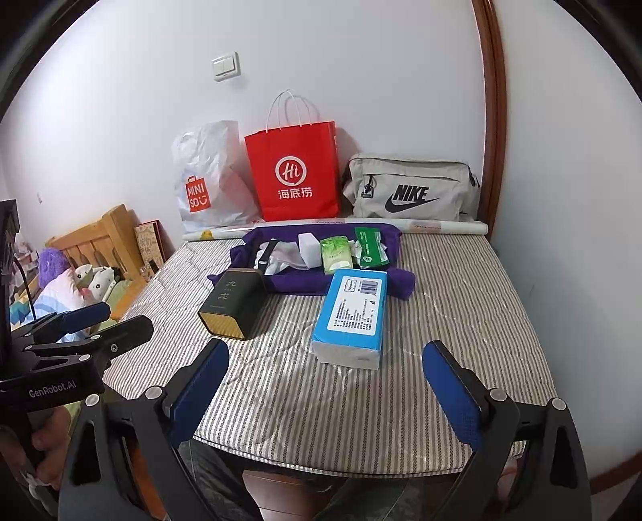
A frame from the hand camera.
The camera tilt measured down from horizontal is 35°.
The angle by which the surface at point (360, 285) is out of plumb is 89°.
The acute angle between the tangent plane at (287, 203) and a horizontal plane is 90°.
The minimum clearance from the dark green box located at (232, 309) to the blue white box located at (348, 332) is 0.124 meters.
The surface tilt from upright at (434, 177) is 39°.
